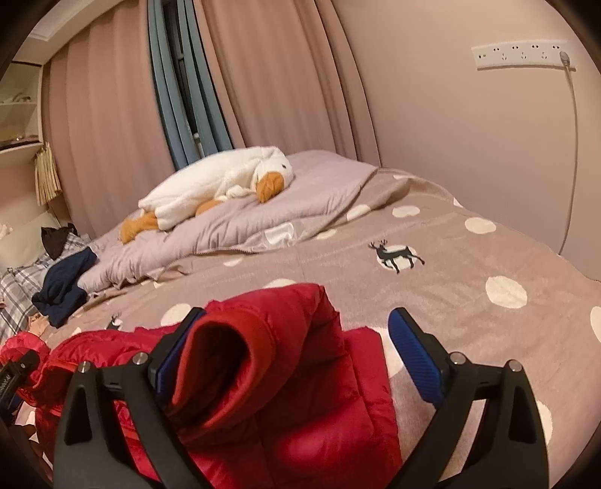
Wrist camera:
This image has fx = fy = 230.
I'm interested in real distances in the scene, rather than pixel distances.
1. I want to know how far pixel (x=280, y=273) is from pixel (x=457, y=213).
38.9 centimeters
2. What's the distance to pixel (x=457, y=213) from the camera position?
41.1 centimeters
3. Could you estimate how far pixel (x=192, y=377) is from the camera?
6.6 centimeters
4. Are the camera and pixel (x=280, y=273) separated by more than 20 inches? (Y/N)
N
